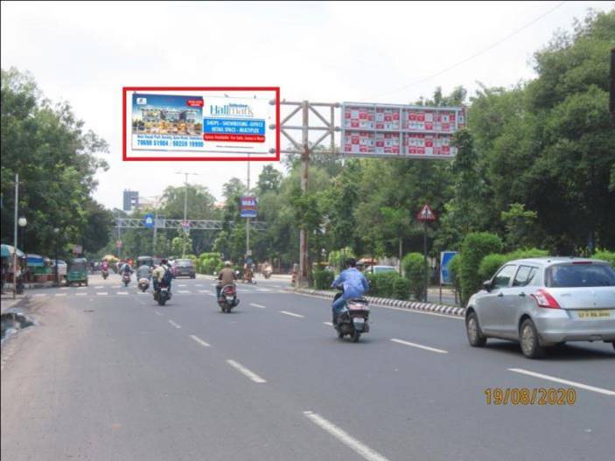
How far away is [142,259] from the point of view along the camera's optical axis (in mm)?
75821

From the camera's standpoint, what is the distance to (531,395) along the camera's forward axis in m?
9.37

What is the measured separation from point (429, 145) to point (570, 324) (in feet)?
81.1

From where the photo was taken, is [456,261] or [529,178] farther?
[529,178]

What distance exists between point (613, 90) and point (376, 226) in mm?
40447

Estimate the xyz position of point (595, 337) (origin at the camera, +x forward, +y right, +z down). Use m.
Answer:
(12.33, 4.41, 1.63)

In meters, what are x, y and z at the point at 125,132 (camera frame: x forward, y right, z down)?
(33.66, -7.61, -4.10)

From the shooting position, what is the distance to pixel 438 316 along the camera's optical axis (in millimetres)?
24029

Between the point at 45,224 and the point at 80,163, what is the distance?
946 inches

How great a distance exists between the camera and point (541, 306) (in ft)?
40.7

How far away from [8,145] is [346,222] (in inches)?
720

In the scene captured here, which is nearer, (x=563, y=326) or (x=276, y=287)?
(x=563, y=326)

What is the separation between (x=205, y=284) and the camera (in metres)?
57.5

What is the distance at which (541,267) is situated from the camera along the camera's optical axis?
509 inches

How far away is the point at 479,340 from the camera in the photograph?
48.3 ft

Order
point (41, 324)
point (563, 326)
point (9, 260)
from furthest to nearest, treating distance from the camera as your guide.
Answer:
point (9, 260), point (41, 324), point (563, 326)

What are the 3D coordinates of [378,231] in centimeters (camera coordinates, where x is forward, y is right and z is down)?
(5218, 459, 6)

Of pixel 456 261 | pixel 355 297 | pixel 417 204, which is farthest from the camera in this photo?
pixel 417 204

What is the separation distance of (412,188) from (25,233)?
25727 mm

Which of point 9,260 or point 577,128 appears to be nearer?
point 577,128

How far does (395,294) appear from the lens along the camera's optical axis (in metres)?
31.8

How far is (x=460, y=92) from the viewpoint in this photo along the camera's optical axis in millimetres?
51120

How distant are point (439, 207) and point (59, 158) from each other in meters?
24.4
